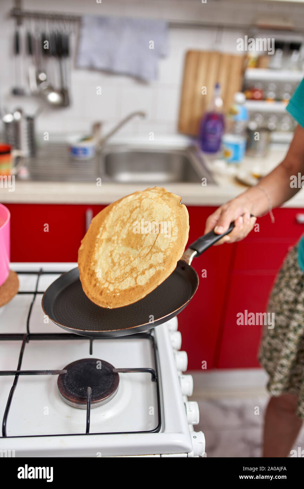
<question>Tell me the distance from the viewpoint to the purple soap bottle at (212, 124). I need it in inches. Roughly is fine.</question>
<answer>79 inches</answer>
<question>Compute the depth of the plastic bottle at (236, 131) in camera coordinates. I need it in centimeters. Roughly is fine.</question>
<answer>208 centimeters</answer>
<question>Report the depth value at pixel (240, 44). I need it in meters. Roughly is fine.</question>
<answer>2.01 meters</answer>
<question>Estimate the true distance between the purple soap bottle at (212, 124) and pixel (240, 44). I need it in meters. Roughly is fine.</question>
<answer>0.30 meters</answer>
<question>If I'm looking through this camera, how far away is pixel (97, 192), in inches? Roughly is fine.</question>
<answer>67 inches</answer>
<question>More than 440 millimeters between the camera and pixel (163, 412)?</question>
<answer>Yes</answer>
